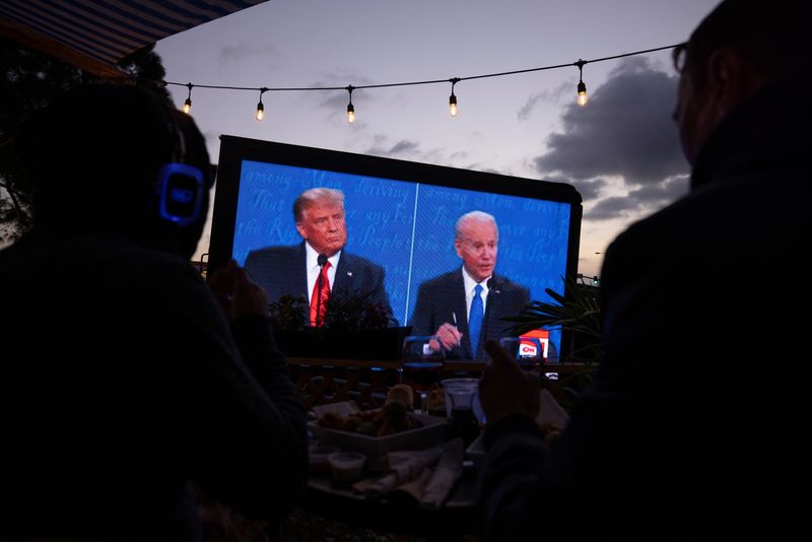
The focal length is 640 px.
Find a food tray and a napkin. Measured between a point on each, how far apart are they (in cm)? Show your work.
Food tray: pixel (386, 442), depth ≈ 116.2 cm
Napkin: pixel (399, 471), depth ≈ 108.2 cm
Gap across the image ≈ 3.8 cm
Depth gap = 116.2 − 108.2 = 8.0 cm
Distance = √(gap across the image² + depth gap²) = √(3.8² + 8.0²) = 8.9 cm
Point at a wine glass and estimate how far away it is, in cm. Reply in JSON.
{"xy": [422, 363], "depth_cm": 133.9}
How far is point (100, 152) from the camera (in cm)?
101.1
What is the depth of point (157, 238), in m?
1.042
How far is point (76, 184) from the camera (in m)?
1.013
